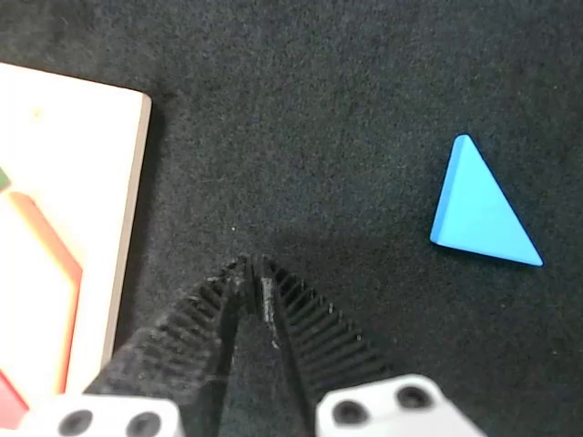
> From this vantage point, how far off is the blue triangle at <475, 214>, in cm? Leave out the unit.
12.6
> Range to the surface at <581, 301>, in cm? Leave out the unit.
13.8
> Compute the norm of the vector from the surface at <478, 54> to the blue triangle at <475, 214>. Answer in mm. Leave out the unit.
51
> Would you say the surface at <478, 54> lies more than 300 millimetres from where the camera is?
no
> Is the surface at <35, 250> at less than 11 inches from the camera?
yes
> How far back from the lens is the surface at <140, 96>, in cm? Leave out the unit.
12.3
